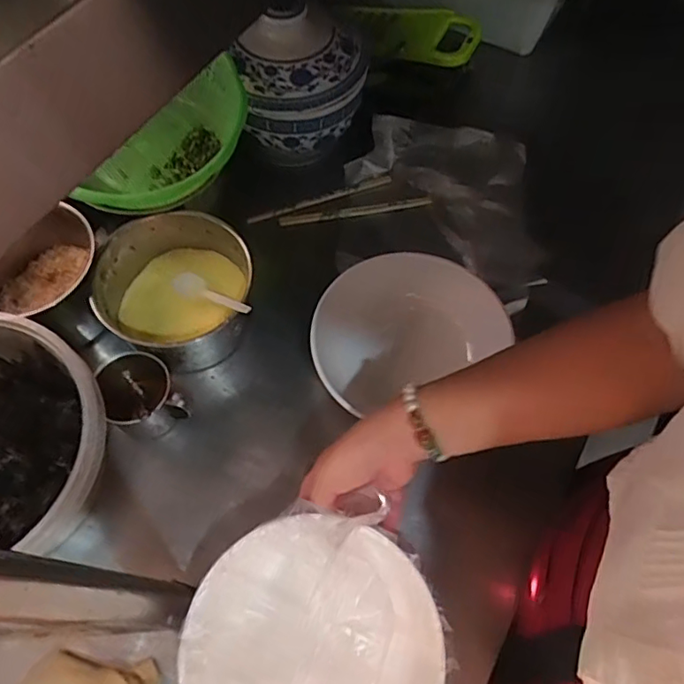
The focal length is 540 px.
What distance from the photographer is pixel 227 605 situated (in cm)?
42.7

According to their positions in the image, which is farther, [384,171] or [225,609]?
[384,171]

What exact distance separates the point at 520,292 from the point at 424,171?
0.202 m

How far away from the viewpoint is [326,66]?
1.979 ft

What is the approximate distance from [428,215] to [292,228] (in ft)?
0.561

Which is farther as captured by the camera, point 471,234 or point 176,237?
point 471,234

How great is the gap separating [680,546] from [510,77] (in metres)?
0.855

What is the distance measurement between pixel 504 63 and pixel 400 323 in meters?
0.546

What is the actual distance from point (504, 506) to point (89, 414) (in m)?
0.388

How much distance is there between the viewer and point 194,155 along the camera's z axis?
1.968ft

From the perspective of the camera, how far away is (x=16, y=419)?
47.1 centimetres

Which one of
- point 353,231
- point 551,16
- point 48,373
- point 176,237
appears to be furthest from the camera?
point 551,16

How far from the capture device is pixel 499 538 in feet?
1.690

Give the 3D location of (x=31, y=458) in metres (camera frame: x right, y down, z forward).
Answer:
(-0.266, 0.100, 0.462)

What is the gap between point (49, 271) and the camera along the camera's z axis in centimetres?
59.9

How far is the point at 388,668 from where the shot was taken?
0.405m

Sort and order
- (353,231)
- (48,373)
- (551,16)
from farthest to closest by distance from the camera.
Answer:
(551,16) > (353,231) > (48,373)

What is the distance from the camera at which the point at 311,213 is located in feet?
2.206

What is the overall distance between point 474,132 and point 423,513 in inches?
19.00

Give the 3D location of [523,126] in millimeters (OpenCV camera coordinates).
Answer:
(350, -414, 1040)

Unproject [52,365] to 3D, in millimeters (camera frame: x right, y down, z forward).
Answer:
(-266, 22, 497)

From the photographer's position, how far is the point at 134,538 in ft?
1.668

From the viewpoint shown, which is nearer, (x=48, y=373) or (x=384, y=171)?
(x=48, y=373)
